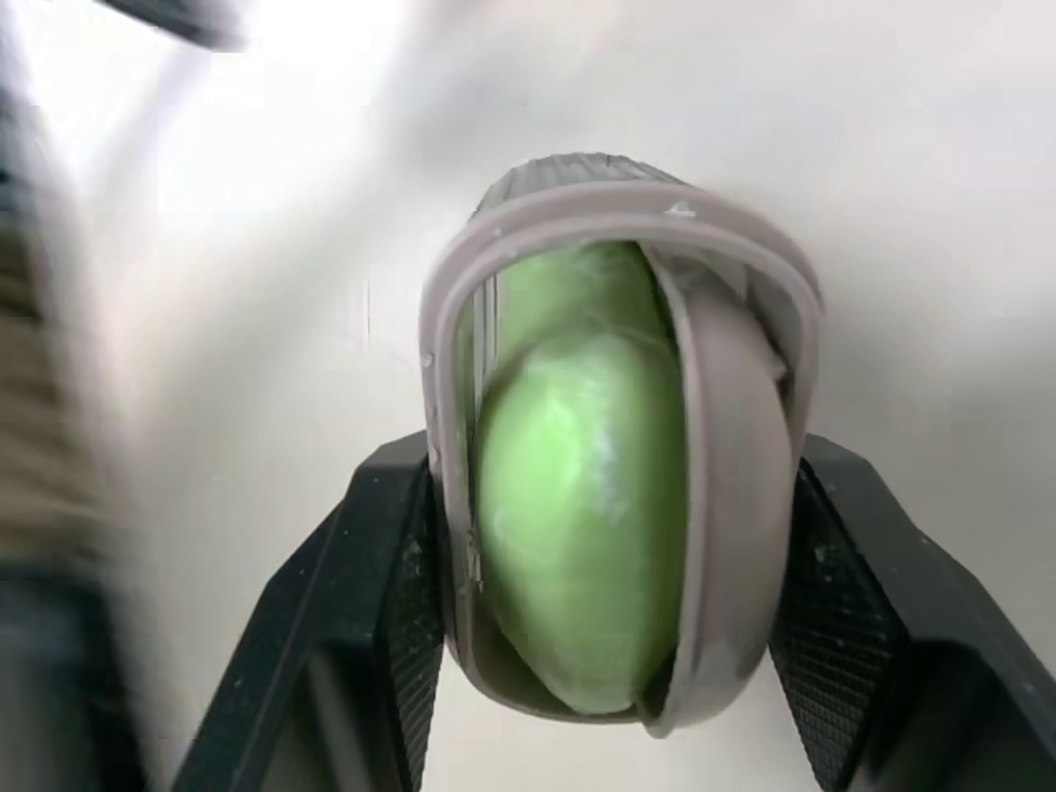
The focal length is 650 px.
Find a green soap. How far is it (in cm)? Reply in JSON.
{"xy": [581, 438], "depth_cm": 5.9}
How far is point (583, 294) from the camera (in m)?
0.066
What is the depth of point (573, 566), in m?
0.060
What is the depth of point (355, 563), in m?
0.061
